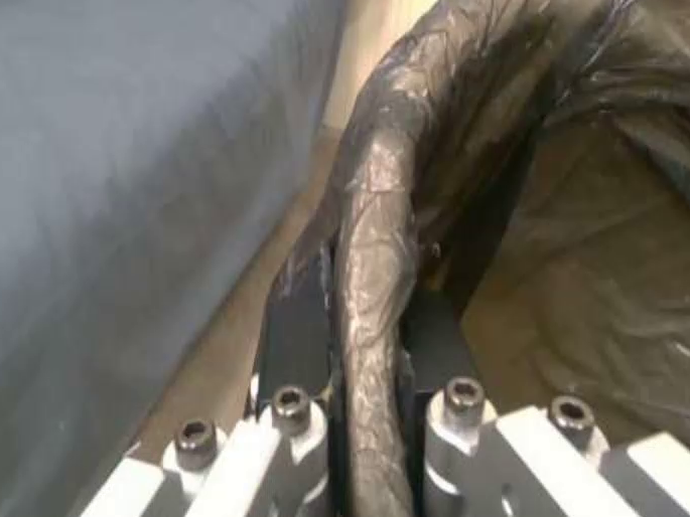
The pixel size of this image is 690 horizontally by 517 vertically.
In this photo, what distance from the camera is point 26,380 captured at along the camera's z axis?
0.987ft

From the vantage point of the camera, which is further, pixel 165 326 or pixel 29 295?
pixel 165 326

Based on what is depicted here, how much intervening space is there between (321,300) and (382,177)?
3.0cm

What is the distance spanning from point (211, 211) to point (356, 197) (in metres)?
0.38

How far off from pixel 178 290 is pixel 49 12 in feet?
0.93

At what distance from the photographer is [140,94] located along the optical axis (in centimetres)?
44.4

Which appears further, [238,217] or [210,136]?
[238,217]

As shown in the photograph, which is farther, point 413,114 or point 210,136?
point 210,136

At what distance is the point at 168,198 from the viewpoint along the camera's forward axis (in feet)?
1.36

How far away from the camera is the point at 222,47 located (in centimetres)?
52.7

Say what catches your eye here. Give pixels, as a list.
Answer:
- dark bag liner (632, 234)

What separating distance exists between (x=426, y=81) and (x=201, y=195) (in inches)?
13.80

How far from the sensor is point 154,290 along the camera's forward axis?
420 mm

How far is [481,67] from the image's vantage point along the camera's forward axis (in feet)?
0.56

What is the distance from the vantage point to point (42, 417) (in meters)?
0.32

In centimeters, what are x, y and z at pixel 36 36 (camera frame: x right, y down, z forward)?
(-31.3, -16.9, 48.2)

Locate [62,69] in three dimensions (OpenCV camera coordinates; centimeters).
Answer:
(-26.6, -13.4, 44.9)

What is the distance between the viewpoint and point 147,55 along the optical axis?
48.9 cm
